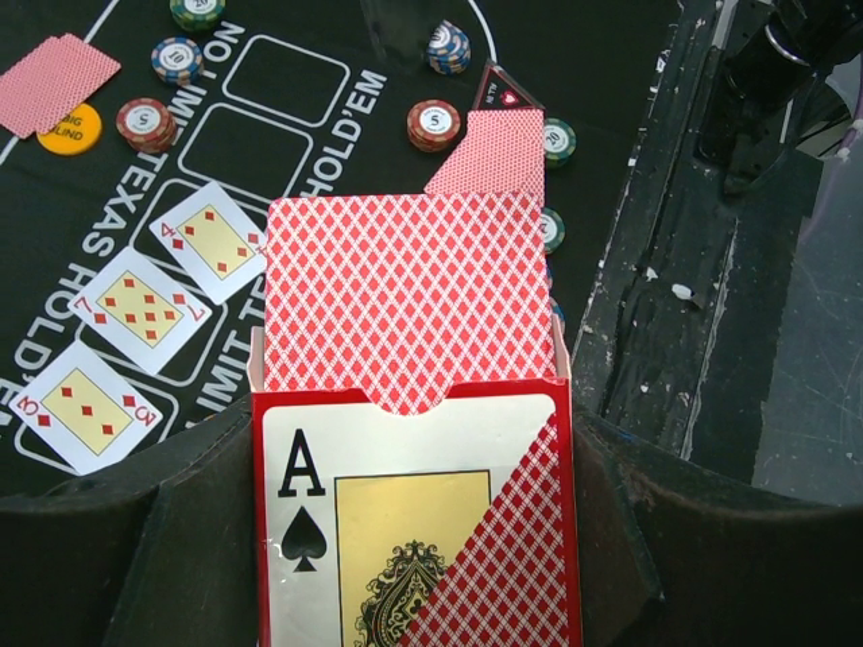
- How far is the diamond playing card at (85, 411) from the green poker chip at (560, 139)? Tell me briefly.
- Straight line: 42.1 centimeters.
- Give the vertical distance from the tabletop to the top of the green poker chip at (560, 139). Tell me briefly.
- Its top is 1.7 centimeters up.
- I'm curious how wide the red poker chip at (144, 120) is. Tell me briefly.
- 4.4 centimeters, roughly.
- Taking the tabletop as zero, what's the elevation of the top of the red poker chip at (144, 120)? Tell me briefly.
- Its top is 1.6 centimeters up.
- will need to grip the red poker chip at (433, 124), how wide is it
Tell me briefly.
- I'd estimate 4.3 centimeters.
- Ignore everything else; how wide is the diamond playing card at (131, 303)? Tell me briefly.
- Somewhere near 6.2 centimeters.
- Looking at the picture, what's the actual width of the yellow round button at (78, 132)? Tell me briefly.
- Something like 4.5 centimeters.
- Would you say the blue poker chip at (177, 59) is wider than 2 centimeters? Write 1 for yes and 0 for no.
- 1
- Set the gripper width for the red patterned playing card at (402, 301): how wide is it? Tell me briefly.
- Maybe 6.1 centimeters.
